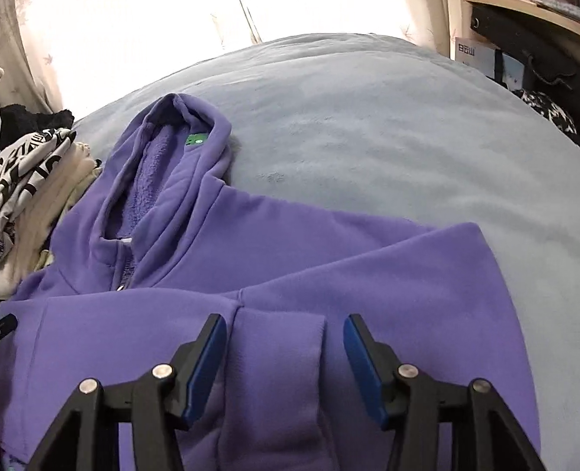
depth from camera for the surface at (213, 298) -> The camera is 14.2 cm from the surface at (213, 298).
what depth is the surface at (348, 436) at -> 9.2 cm or so.
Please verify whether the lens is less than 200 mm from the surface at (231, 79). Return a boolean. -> False
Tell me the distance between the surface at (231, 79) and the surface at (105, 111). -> I'd say 58.3 cm.
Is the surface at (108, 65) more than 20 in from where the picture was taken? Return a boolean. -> True
